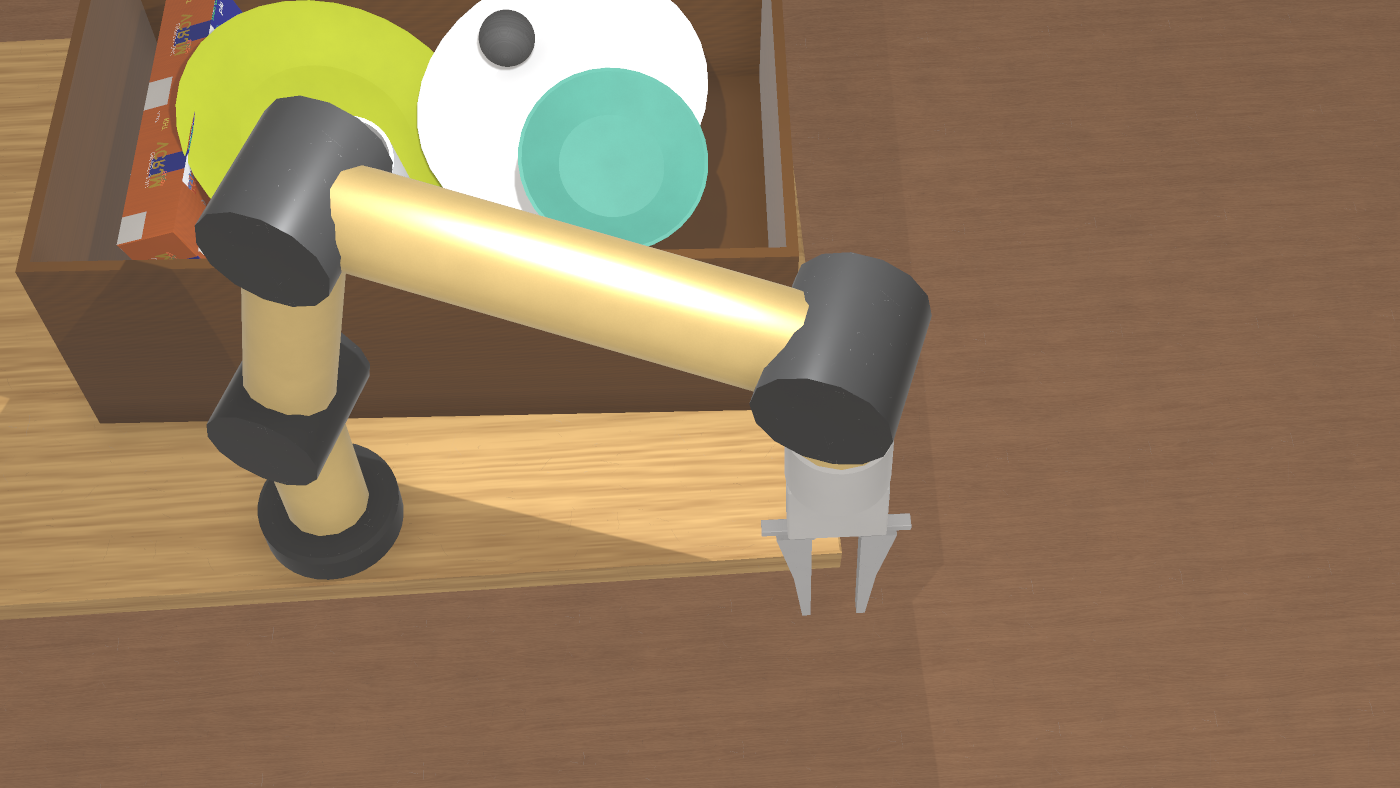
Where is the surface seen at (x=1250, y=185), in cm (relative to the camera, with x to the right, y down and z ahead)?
(90.4, -34.2, 284.7)

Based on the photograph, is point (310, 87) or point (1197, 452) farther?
point (1197, 452)

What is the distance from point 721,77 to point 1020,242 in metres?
1.17

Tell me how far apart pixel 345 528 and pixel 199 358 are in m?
0.19

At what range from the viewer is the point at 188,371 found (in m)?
1.45

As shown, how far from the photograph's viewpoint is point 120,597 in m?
1.42

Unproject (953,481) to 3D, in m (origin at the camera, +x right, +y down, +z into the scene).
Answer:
(0.372, 0.129, 2.547)

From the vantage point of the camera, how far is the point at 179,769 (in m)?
2.31

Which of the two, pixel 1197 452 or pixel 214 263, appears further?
pixel 1197 452

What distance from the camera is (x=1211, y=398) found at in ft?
8.61

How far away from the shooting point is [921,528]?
2.50m

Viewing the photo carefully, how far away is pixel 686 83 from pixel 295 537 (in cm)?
50.3

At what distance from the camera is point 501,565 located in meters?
1.44

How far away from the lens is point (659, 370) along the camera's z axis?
1.46 metres

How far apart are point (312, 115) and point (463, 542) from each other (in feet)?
1.61

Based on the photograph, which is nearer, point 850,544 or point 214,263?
point 214,263

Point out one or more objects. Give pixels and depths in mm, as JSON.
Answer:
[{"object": "plate", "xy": [614, 155], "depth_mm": 1445}]

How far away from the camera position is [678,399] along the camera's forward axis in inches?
59.01
